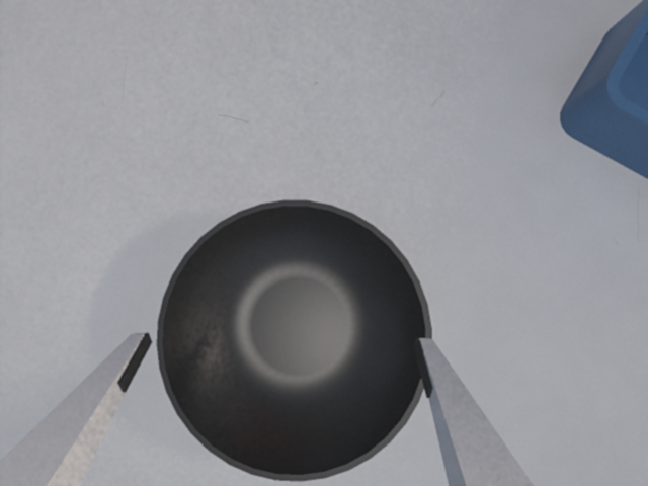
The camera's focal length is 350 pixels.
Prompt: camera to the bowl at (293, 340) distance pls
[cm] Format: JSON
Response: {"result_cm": 20.0}

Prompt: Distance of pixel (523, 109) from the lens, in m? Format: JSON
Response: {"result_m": 0.208}

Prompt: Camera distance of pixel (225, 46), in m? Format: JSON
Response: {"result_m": 0.218}

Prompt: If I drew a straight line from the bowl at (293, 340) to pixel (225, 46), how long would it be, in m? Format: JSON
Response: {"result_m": 0.186}

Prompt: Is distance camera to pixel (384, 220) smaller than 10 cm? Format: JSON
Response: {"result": false}

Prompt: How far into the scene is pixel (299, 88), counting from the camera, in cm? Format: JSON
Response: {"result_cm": 21.4}

